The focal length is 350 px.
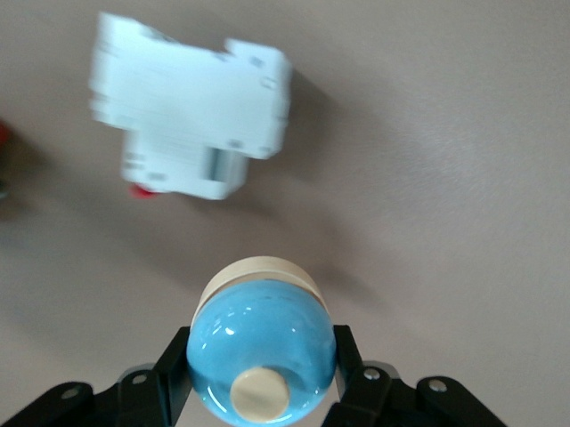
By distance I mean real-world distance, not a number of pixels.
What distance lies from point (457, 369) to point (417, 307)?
46 mm

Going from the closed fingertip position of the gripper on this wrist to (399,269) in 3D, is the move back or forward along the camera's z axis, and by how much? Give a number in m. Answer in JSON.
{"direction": "forward", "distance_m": 0.021}

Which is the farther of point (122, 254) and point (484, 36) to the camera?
point (122, 254)

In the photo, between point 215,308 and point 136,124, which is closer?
point 215,308

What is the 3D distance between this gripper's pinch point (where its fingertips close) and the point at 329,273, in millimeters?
51

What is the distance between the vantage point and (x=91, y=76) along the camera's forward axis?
0.588 feet

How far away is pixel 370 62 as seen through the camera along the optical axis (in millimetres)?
161

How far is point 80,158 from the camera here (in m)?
0.192

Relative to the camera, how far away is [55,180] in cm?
19.8

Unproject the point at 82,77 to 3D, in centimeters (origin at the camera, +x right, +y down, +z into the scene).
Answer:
(-10.8, -7.2, 18.0)

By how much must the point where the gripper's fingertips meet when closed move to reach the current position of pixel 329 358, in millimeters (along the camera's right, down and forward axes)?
(26, -7, -39)

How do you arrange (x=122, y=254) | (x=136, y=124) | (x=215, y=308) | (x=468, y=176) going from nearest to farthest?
1. (x=215, y=308)
2. (x=136, y=124)
3. (x=468, y=176)
4. (x=122, y=254)

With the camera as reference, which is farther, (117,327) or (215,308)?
(117,327)

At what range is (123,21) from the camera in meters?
0.137

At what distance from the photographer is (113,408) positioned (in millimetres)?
104

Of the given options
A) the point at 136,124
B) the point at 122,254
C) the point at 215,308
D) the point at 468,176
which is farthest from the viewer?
the point at 122,254

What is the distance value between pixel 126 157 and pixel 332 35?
125 millimetres

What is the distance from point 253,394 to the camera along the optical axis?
114 millimetres

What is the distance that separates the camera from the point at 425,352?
195 mm

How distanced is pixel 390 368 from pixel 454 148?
4.41 inches

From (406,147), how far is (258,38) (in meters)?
0.089

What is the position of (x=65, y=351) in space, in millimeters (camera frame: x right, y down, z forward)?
(-149, 92, 229)

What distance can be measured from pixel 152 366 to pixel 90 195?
11.9cm

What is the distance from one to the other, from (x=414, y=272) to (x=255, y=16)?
0.498 feet

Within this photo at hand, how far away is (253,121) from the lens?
0.469 ft

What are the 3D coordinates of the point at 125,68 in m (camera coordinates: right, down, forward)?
(-0.067, -0.061, 0.141)

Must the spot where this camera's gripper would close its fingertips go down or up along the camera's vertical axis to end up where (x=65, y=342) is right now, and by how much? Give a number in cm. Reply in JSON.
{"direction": "down", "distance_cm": 2.6}
